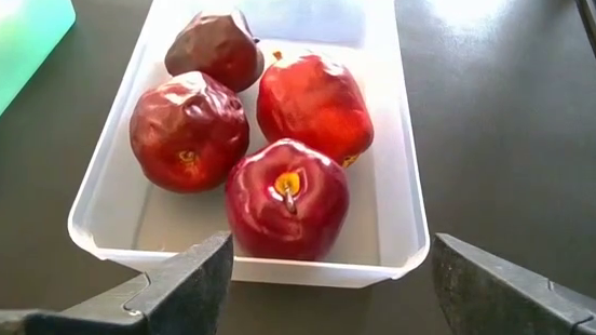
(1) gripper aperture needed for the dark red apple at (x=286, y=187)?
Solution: 65 millimetres
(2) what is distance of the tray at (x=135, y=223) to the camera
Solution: 241 millimetres
